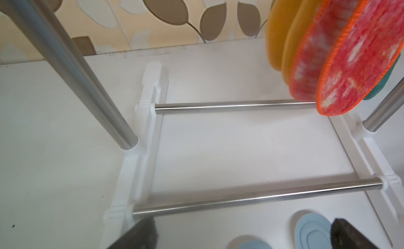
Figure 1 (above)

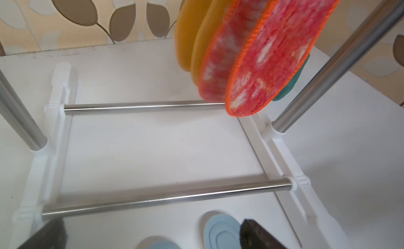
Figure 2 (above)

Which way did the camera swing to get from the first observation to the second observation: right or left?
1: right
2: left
1
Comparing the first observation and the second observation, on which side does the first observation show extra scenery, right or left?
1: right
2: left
2
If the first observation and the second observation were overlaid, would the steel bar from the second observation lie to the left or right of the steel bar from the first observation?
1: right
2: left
2
